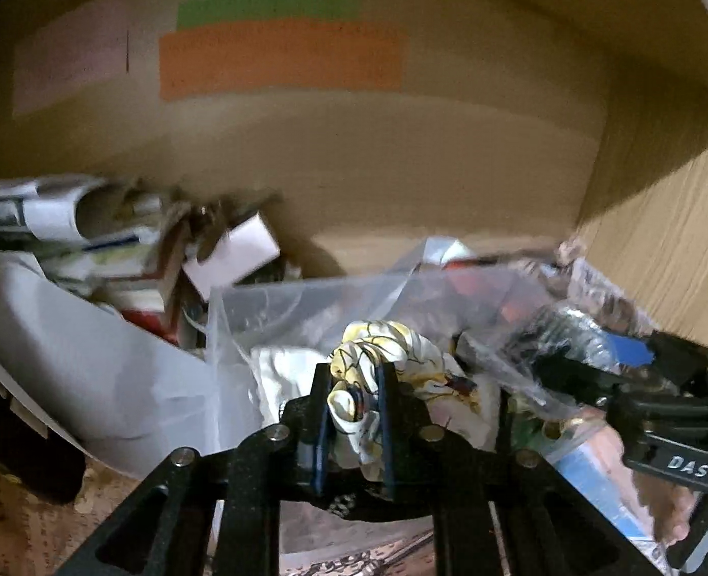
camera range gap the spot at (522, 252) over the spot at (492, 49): 7.2 in.
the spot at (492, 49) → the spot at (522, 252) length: 11.0 in.
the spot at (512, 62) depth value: 9.0 in.
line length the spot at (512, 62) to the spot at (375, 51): 5.9 in.
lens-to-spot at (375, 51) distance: 8.2 in.
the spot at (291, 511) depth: 6.0 in.
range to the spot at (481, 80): 9.5 in.
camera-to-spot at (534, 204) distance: 14.0 in.
